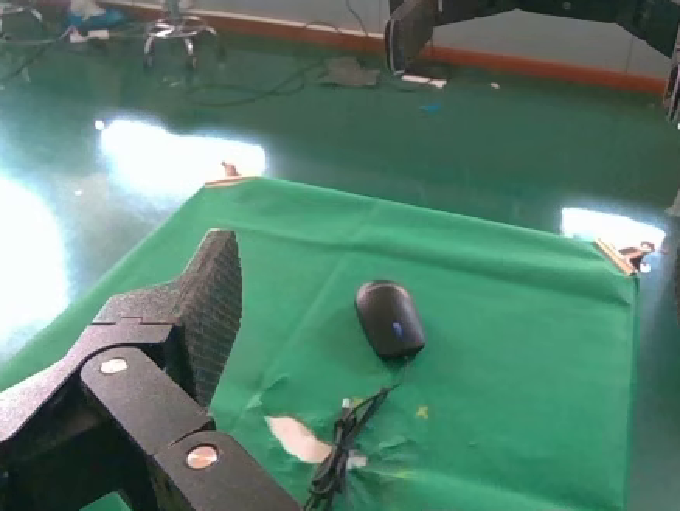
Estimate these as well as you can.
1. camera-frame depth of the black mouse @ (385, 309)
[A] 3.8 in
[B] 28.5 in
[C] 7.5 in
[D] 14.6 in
[B] 28.5 in
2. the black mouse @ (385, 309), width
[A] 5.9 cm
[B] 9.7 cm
[A] 5.9 cm
